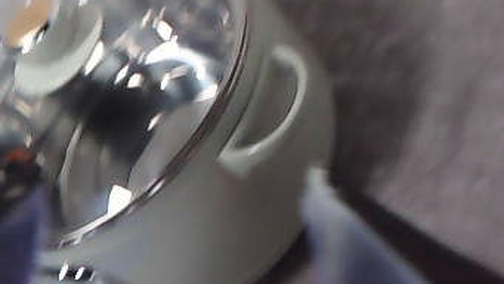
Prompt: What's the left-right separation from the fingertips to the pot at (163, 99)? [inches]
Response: 0.4 in to the left

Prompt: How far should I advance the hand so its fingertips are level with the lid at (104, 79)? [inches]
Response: 13.9 in

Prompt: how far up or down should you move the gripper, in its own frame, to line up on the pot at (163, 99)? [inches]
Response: 5.9 in down

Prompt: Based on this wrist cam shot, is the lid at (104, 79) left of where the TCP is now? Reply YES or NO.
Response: YES

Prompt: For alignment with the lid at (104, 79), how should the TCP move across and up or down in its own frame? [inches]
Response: 2.2 in to the left and 5.1 in down

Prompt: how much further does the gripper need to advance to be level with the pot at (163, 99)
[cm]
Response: 36.0 cm

